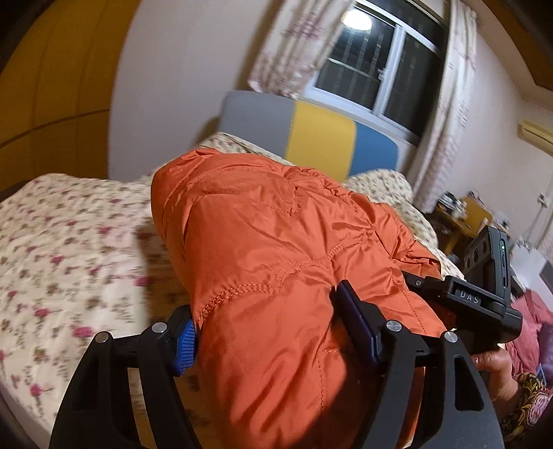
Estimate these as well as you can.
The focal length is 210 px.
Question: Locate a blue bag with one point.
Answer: not in the image

